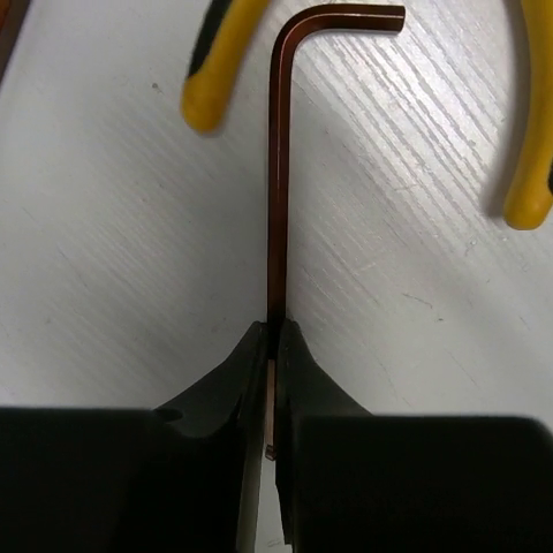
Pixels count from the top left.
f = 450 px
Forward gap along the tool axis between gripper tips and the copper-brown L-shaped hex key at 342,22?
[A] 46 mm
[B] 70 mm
A
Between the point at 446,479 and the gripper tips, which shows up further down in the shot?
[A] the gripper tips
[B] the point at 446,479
B
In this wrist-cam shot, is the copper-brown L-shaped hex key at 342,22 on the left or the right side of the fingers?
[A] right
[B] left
A
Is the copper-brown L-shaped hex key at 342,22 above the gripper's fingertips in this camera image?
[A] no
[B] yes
B
